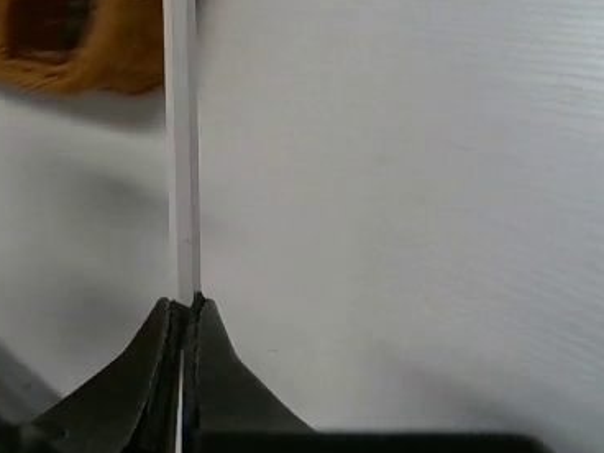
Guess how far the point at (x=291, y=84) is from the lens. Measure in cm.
31.2 cm
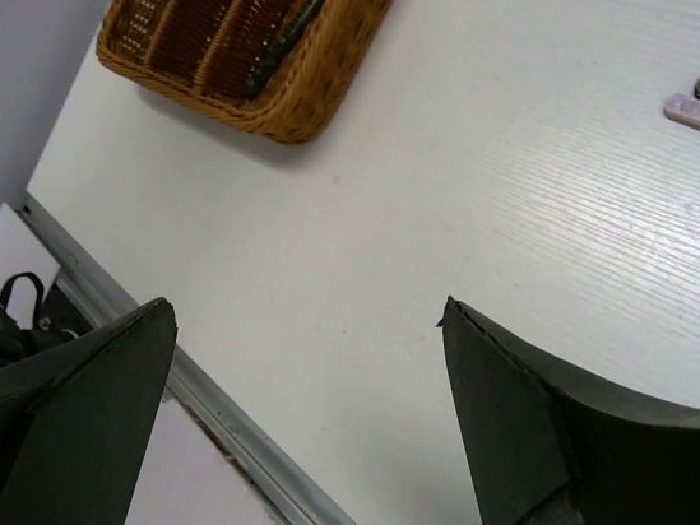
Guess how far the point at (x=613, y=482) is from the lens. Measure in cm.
6.3 cm
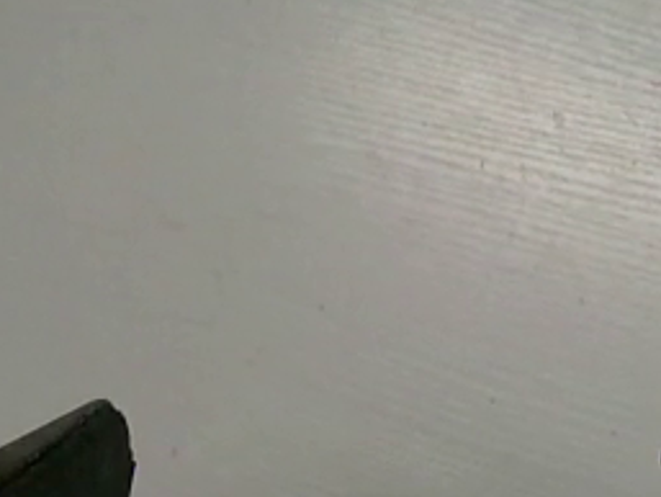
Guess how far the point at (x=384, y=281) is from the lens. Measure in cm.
33.6 cm
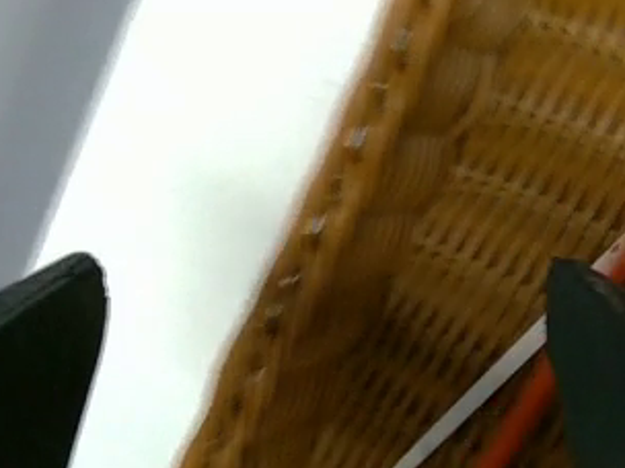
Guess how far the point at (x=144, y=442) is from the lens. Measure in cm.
32.8 cm
